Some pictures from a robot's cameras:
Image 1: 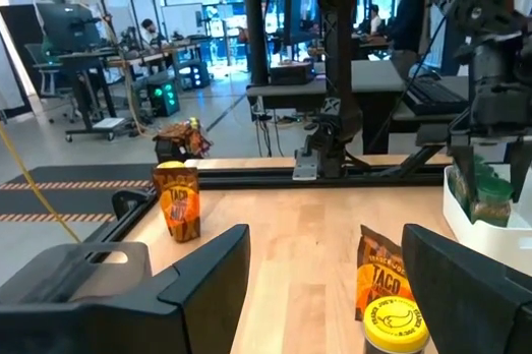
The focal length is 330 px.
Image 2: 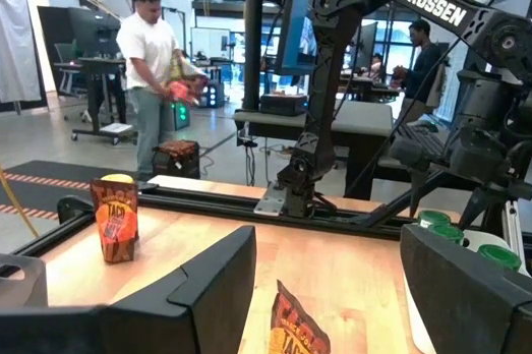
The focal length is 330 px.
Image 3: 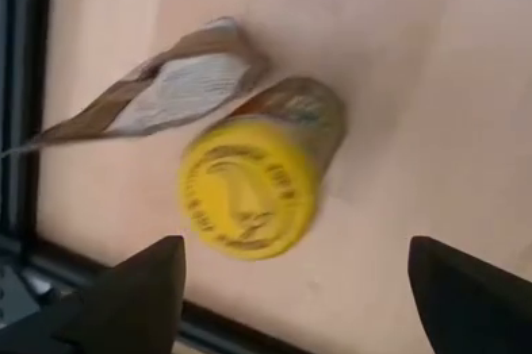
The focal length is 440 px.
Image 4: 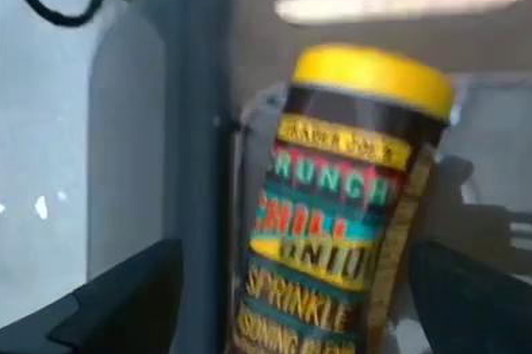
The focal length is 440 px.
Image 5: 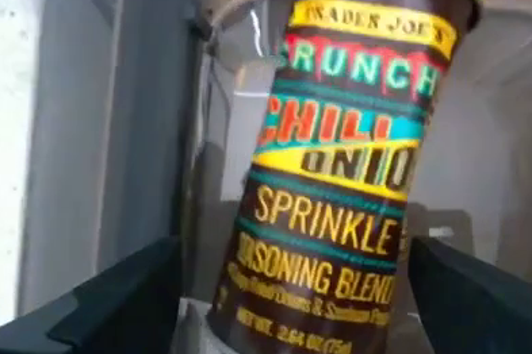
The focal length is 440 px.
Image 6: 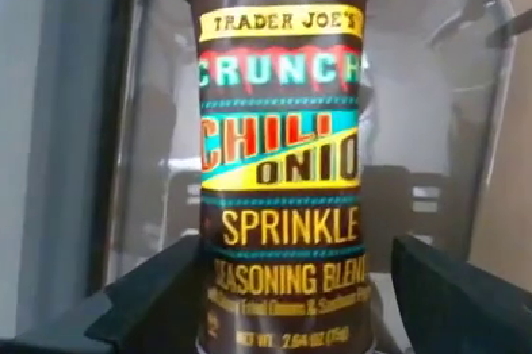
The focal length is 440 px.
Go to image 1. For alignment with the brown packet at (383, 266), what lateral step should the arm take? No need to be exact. Estimate: 3 in right.
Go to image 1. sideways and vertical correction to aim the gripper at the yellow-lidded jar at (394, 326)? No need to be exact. I'd say 3 in right and 5 in down.
